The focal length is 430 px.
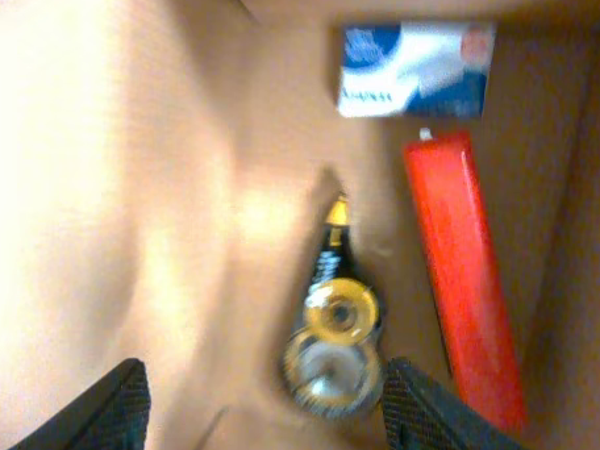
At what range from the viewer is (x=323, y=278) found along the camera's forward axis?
0.180 meters

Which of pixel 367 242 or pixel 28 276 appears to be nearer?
pixel 28 276

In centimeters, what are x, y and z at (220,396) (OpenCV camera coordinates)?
(-3.9, 8.3, 20.4)

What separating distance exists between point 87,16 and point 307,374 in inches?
6.22

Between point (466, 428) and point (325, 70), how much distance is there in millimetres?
150

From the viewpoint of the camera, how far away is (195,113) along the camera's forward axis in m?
0.144

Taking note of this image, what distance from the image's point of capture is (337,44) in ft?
0.582

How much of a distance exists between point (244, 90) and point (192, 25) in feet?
0.175

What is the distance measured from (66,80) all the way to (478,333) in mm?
145

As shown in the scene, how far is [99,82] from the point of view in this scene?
9.9 centimetres

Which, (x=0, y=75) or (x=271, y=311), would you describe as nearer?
(x=0, y=75)

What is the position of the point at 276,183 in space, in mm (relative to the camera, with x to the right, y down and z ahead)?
(-11, -19, 192)

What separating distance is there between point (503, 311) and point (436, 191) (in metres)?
0.046

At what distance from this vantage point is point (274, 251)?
19.8 cm

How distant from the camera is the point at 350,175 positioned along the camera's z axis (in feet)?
0.610

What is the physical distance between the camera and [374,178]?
0.605 feet

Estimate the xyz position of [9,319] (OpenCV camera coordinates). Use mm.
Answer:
(-86, 28, 120)

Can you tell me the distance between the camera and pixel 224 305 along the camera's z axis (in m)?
0.195

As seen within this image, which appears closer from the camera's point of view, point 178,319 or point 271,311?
point 178,319

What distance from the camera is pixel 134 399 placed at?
0.083 m

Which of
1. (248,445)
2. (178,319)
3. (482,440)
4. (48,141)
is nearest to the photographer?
(482,440)

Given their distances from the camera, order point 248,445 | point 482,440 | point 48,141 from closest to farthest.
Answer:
point 482,440 → point 48,141 → point 248,445
